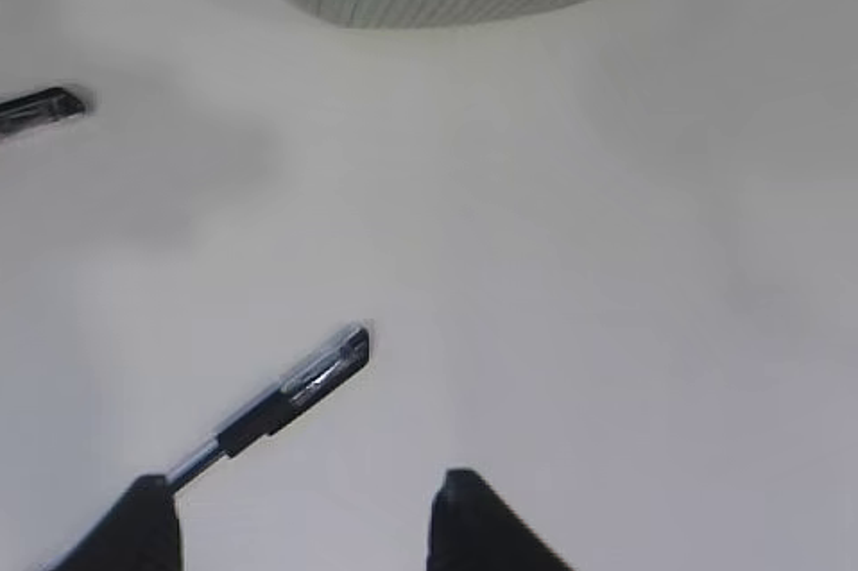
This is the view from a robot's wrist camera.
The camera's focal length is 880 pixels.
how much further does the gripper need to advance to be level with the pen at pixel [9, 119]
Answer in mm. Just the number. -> 228
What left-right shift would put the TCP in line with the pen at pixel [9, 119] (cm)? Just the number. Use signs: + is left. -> 10.2
